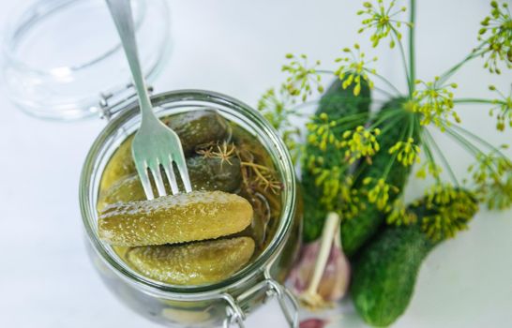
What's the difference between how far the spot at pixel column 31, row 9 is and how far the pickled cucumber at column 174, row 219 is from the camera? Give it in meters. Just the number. 0.233
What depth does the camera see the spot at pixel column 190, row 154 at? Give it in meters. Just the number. 0.485
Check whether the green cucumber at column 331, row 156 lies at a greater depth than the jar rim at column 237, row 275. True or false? true
